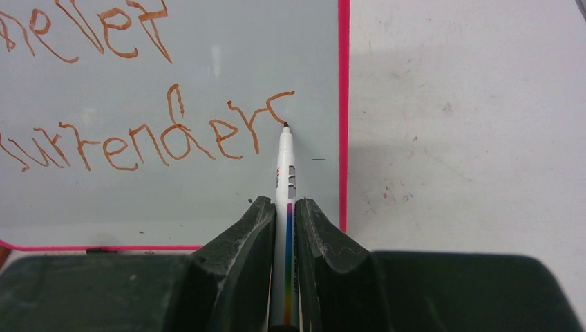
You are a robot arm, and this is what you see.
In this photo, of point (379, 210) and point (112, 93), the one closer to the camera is point (112, 93).
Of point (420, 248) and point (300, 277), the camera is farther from point (420, 248).
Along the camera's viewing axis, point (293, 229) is 11.8 centimeters out.
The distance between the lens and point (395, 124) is 33.2 centimeters.
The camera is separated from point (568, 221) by 26.8 centimeters.
